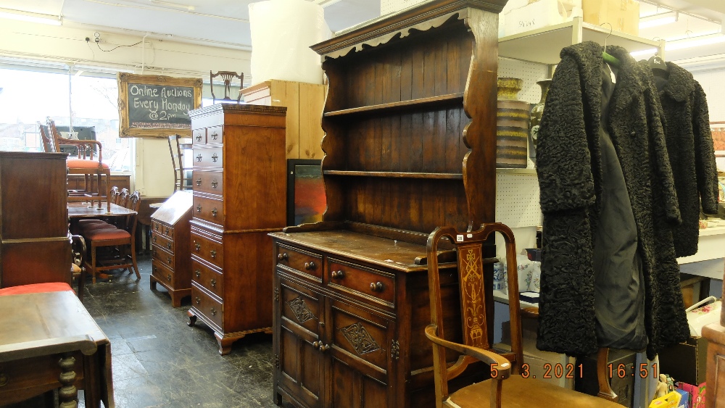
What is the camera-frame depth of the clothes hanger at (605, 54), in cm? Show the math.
Edge pixels: (602, 22), (612, 66)
Real span across the view ≈ 16.4 cm
Apparent span = sqrt((612 - 602)^2 + (66 - 22)^2) = 45 px
Focal length ≈ 530 px
Distance = focal length * real span / apparent span = 530 * 16.4 / 45 = 193.2 cm
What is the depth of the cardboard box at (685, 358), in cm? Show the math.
Edge pixels: (658, 359), (706, 359)
Real span across the view ≈ 23.7 cm
Apparent span = 706 - 658 = 48 px
Distance = focal length * real span / apparent span = 530 * 23.7 / 48 = 261.7 cm
